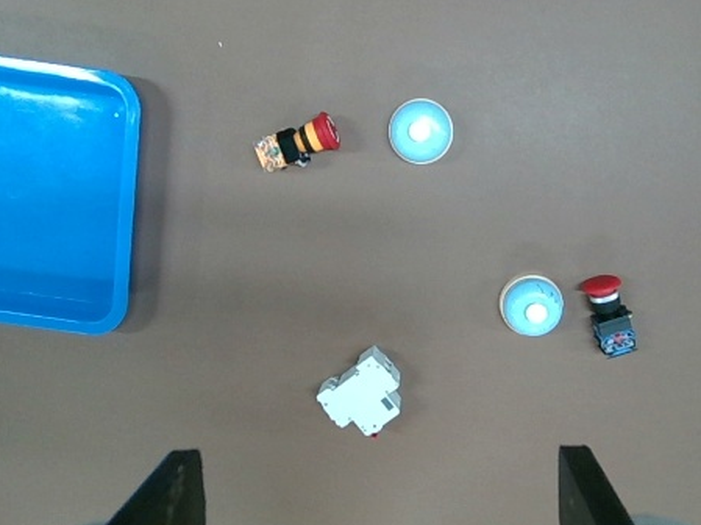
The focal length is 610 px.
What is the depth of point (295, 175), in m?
0.614
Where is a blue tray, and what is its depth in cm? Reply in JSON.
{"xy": [27, 142], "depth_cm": 61.1}
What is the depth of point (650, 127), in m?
0.602
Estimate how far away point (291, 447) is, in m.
0.657
